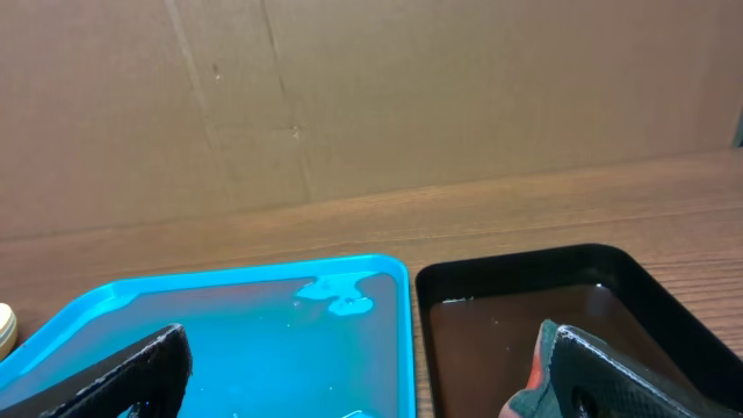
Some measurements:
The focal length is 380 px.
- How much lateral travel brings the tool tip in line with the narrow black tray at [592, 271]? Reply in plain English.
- The lateral move that lines the hand up with the narrow black tray is 21.0 cm right.
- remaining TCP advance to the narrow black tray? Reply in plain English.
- The along-axis distance from the fingertips to the narrow black tray works out to 22.6 cm.
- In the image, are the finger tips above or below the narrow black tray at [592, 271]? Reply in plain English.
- The finger tips appear below the narrow black tray at [592, 271] in the image.
